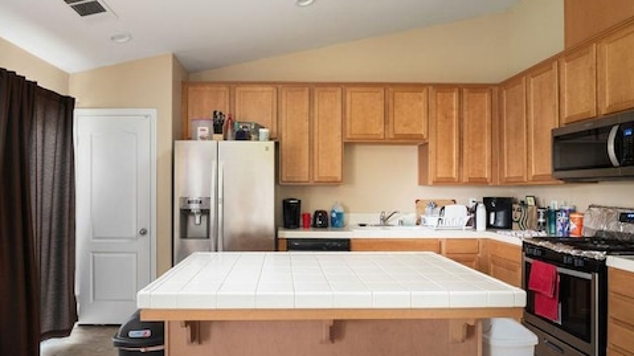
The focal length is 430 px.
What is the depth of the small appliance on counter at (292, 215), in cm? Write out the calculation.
Opposite edges: (291, 197), (292, 229)
Actual size: about 31.1 cm
Size in the image = sqrt((292 - 291)^2 + (229 - 197)^2) = 32 px
Depth = focal length * actual size / size in the image = 430 * 31.1 / 32 = 417.9 cm
